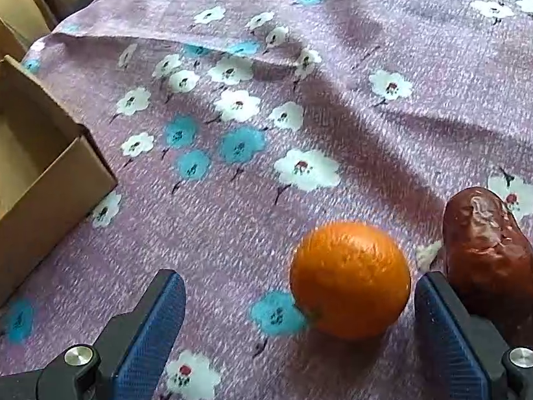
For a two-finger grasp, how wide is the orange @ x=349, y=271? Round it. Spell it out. four centimetres
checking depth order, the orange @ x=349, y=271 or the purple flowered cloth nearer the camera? the orange
